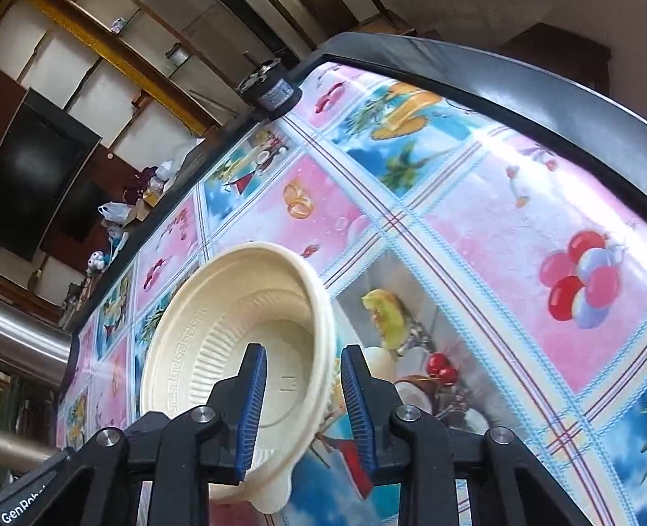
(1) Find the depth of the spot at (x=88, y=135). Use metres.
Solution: 1.51
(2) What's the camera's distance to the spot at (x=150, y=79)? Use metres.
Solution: 1.54
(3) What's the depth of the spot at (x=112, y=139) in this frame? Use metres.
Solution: 1.70
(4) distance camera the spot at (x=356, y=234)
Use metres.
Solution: 0.19
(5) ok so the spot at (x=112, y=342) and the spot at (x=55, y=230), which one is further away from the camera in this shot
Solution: spot at (x=55, y=230)
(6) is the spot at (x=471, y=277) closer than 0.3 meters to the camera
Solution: Yep.
